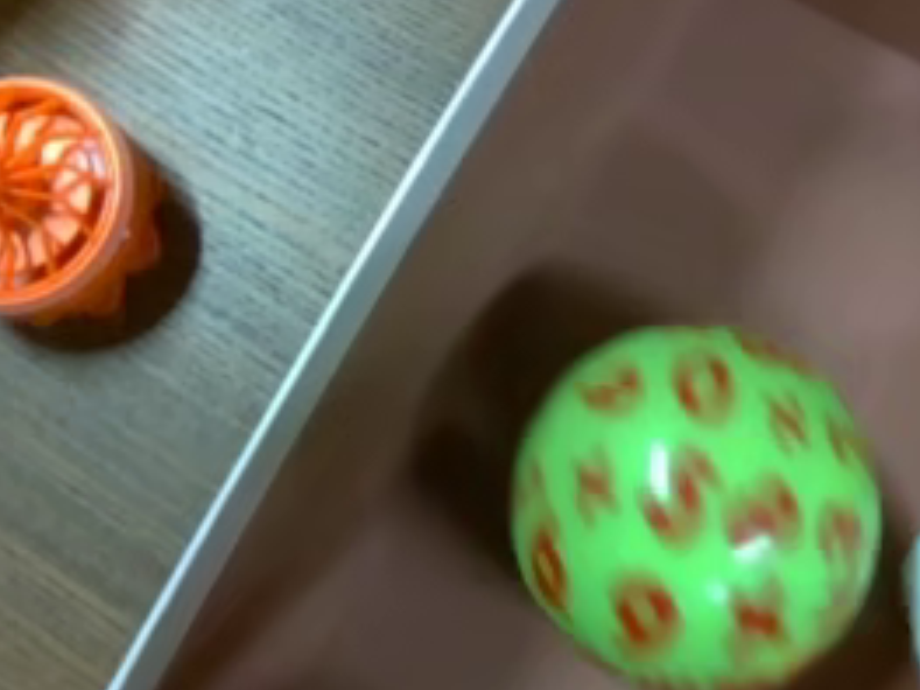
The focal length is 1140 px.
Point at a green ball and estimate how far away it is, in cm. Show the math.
Pixel: (694, 485)
Opposite edges: (536, 417), (857, 601)
Apparent size = √((857 − 536)² + (601 − 417)²) = 370 px
Real size ≈ 6.1 cm
Distance from the camera = focal length × real size ÷ apparent size = 1140 × 6.1 ÷ 370 = 18.8 cm
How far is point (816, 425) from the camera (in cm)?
18.3
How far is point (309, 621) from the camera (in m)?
0.240
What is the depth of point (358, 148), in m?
0.259
